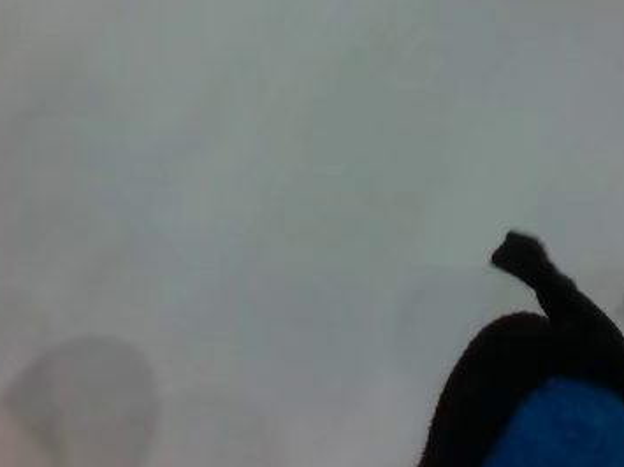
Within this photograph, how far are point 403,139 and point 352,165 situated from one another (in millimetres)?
19

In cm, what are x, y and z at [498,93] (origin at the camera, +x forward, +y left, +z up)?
(33.6, -5.9, 4.4)

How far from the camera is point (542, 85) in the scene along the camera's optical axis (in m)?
0.330

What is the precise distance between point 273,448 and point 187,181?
0.115m

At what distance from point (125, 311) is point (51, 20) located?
18.3cm

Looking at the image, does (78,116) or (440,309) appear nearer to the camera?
(440,309)

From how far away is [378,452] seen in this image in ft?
0.929

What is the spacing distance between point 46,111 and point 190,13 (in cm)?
7.2

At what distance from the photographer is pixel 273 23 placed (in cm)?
40.6

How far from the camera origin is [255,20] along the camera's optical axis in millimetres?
412

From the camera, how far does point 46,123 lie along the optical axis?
0.432 metres

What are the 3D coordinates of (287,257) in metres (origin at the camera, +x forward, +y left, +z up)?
(0.335, 0.008, -0.007)

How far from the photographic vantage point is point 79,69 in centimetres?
44.5

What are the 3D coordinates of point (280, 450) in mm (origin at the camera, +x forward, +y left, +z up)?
(297, 9, -59)

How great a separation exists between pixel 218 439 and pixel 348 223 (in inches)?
3.01

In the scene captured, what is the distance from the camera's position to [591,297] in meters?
0.282

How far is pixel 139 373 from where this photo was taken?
0.335 metres

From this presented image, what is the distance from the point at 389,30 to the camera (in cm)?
37.5

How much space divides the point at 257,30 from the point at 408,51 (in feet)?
0.233
